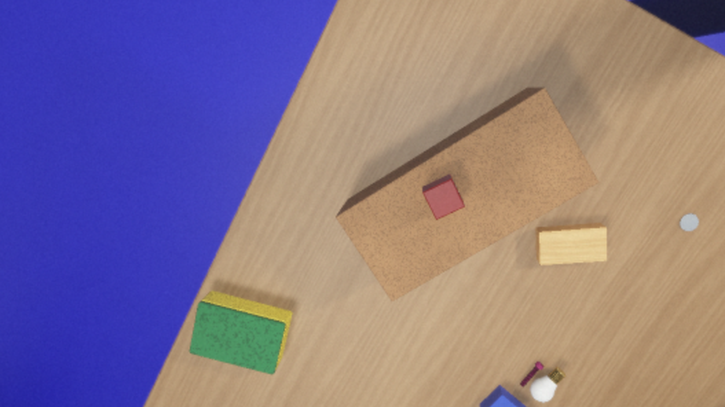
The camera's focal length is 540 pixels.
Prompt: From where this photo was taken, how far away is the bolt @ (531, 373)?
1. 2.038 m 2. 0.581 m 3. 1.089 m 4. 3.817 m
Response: 2.

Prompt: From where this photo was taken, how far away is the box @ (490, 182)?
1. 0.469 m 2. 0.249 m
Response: 1.

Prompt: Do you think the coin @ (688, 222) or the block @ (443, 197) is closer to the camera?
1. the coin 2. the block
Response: 2.

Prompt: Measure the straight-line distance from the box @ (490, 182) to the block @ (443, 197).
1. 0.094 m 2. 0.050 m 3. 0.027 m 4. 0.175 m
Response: 2.

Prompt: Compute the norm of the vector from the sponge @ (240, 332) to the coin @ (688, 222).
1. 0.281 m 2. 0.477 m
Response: 2.

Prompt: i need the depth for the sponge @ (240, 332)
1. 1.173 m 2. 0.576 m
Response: 2.

